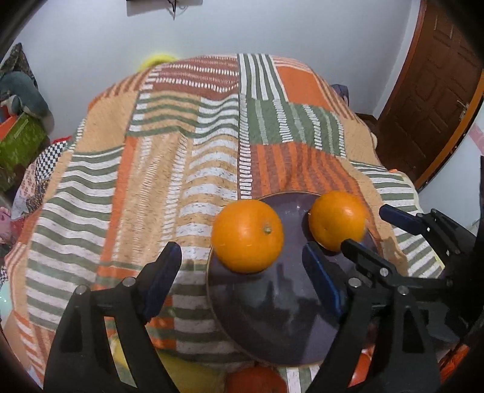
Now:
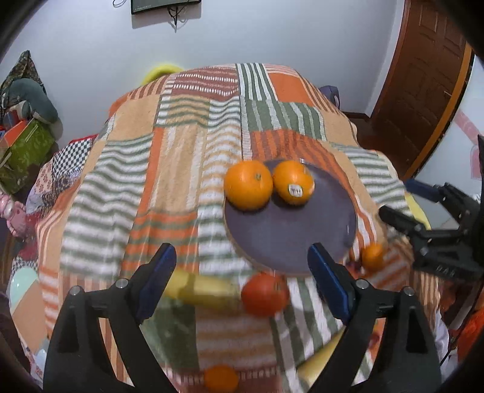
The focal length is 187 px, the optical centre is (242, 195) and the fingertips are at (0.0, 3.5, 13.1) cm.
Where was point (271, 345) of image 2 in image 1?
out of view
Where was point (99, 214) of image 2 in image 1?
[59, 259]
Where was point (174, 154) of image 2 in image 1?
[146, 176]
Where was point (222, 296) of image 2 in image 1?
[204, 388]
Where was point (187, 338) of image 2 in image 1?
out of view
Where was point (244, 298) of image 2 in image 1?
[231, 390]
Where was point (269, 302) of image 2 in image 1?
out of view
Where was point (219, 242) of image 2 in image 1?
[200, 318]
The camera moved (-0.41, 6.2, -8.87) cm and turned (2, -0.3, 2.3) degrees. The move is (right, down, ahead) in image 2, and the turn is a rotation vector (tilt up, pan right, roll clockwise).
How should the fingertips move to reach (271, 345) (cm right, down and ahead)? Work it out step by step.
Match in image 1: out of view, so can't triangulate
Estimated depth ≈ 14.8 cm
Right of the camera ≈ 3.0 cm
Down from the camera ≈ 16.0 cm
Offset = (right, down, depth) - fingertips = (3.0, 16.0, 14.8) - (0.0, 3.5, 13.1) = (3.0, 12.5, 1.7) cm
Between the fingers? no
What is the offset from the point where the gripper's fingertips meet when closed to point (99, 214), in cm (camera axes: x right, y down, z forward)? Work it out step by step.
Match in image 1: (59, 259)
Lens distortion: too large to triangulate
Estimated depth ≈ 22.1 cm
Right of the camera ≈ -21.7 cm
Down from the camera ≈ 3.0 cm
Offset = (right, down, depth) - fingertips = (-21.7, 3.0, 22.1) - (0.0, 3.5, 13.1) = (-21.7, -0.5, 9.0) cm
Between the fingers? no
